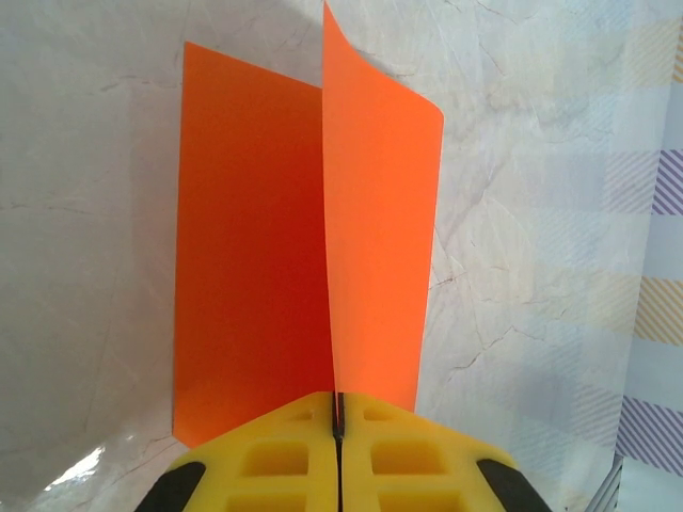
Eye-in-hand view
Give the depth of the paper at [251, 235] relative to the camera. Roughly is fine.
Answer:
~0.11 metres
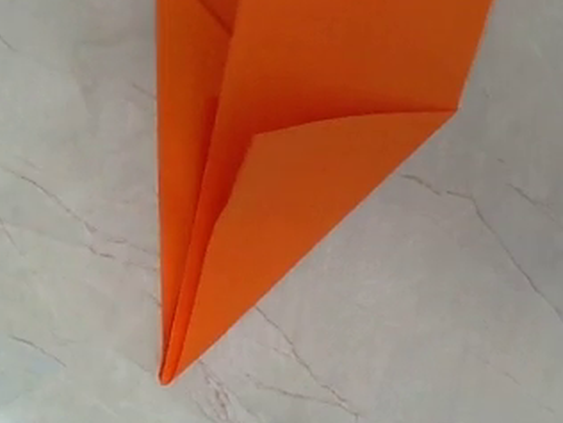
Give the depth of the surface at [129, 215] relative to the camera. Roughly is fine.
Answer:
~0.22 metres
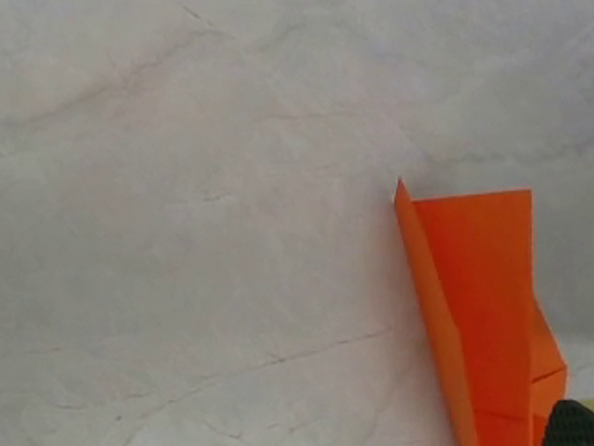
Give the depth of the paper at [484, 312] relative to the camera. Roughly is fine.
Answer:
~0.34 metres
